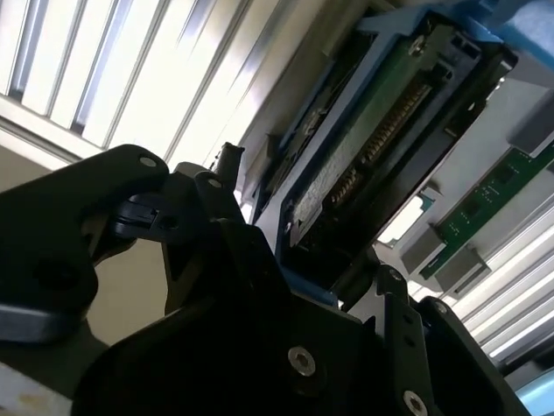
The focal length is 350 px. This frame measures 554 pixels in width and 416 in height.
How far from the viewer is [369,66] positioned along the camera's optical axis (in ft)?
0.345

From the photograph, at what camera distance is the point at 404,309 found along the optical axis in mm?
98

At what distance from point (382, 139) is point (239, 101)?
0.528 feet

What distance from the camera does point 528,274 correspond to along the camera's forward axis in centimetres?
29.2

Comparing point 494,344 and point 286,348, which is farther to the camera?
point 494,344

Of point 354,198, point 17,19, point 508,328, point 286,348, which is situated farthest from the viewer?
point 508,328

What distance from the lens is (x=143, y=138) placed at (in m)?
0.242

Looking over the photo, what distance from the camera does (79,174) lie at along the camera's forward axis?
0.276 ft

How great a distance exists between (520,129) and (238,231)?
0.216 metres

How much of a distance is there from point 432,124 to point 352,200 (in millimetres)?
26

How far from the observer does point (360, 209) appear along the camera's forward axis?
3.53 inches

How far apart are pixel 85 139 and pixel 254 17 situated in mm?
144

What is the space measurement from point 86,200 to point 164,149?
0.575 ft

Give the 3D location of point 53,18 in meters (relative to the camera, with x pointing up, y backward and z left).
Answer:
(0.113, -0.205, 0.134)

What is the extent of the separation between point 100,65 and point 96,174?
16.8 cm

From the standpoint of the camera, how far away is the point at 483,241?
0.877ft

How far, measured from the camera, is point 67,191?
0.257ft

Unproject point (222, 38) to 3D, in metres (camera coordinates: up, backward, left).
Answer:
(0.102, -0.206, 0.033)

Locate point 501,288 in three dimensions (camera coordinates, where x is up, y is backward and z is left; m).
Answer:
(-0.071, -0.302, -0.196)

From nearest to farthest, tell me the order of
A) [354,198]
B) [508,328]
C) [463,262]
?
[354,198] → [463,262] → [508,328]

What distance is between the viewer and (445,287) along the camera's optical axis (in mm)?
267

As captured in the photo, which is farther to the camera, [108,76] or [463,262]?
[463,262]

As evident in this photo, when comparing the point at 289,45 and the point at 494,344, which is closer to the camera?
the point at 289,45
